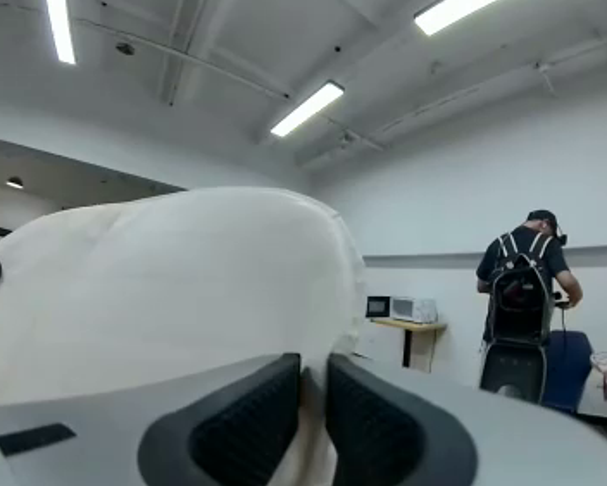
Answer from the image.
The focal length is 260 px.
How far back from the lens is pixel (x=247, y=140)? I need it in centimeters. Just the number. 408.4
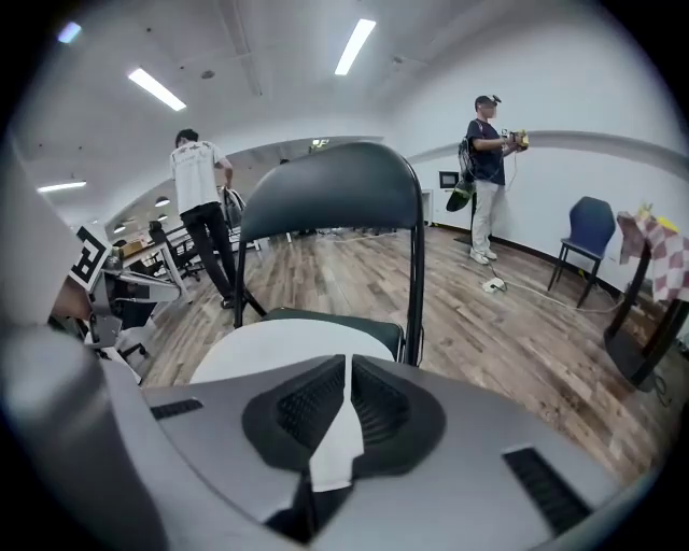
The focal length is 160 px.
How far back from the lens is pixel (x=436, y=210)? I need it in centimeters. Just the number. 275.8
